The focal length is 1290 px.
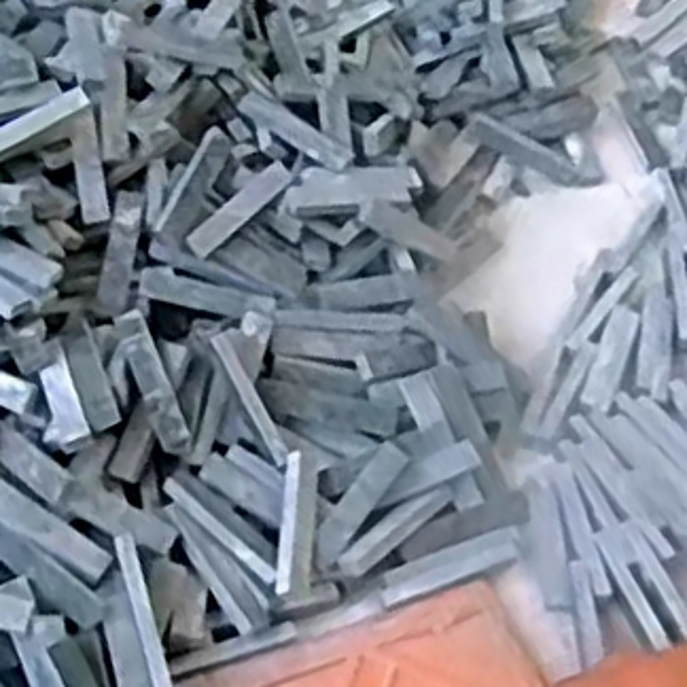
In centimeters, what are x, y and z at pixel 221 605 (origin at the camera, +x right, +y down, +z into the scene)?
(-5.0, 10.7, 53.8)

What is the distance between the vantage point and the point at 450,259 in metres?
0.64

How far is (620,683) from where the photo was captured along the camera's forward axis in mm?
450

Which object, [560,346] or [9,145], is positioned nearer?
[9,145]

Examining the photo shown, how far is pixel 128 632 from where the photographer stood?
51.2 centimetres

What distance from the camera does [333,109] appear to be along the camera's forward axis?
63.7 cm

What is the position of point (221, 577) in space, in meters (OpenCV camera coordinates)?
(-0.051, 0.096, 0.540)

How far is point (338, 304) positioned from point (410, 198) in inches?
2.59

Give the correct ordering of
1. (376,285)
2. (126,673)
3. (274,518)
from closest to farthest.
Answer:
(126,673)
(274,518)
(376,285)

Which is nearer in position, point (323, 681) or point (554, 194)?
point (323, 681)

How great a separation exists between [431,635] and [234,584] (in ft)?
0.28

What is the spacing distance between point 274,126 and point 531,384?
17.4 cm

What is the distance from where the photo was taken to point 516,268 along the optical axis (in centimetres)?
66.4

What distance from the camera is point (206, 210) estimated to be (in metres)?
0.61

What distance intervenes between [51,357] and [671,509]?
274 millimetres

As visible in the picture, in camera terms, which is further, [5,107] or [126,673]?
[5,107]

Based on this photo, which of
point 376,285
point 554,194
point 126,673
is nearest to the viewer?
point 126,673

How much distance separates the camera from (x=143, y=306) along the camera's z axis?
1.914 ft

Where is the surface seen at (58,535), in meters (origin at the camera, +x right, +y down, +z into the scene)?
(-0.116, 0.078, 0.524)

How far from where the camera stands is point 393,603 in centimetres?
55.9

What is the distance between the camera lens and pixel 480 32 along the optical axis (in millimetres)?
727

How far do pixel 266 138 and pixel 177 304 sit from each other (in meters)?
0.10

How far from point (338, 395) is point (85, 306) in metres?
0.12
